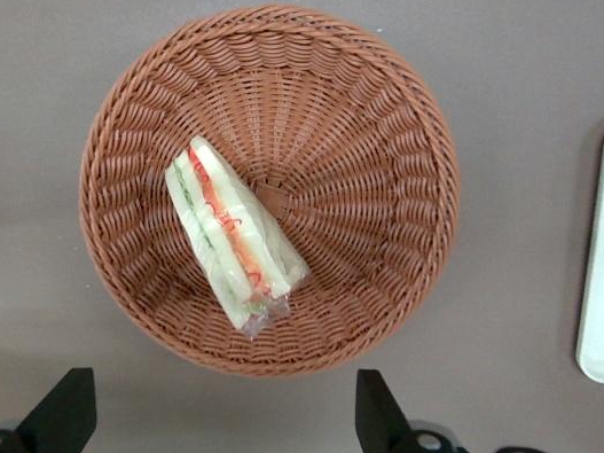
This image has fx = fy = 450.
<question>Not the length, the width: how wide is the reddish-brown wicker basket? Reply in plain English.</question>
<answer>Probably around 0.286 meters.</answer>
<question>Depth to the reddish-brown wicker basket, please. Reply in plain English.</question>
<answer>Around 0.359 meters.</answer>
